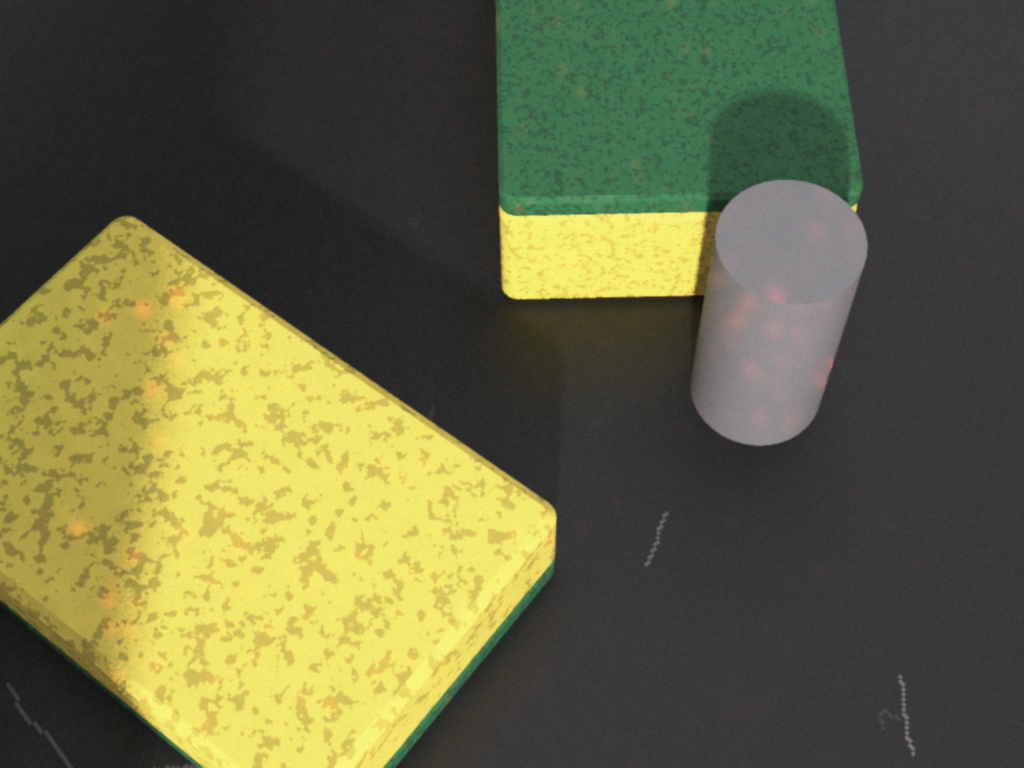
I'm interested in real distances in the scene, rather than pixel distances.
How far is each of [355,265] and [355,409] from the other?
57 millimetres

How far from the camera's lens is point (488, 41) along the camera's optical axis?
382 mm

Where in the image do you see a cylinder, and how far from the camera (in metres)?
[775,309], 0.284 metres

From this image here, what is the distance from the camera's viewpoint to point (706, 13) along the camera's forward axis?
33.7cm

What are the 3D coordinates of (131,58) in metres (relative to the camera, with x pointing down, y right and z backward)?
(-0.077, -0.090, -0.381)

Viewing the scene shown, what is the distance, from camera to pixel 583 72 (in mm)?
329

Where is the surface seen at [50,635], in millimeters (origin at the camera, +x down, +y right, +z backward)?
(46, -84, -293)

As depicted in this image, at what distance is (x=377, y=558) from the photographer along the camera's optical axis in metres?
0.288

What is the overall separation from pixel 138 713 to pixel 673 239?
0.139m

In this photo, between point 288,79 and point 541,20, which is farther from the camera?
point 288,79

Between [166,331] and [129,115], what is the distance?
8.2 centimetres

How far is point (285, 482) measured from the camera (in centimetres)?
29.6

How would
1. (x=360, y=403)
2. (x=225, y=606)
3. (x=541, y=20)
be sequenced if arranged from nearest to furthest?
(x=225, y=606)
(x=360, y=403)
(x=541, y=20)

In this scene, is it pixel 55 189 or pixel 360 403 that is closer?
pixel 360 403

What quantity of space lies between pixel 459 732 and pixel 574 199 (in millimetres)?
104

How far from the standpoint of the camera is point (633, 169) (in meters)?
0.317

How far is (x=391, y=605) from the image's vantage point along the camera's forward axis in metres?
0.284

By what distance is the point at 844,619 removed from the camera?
0.309 m
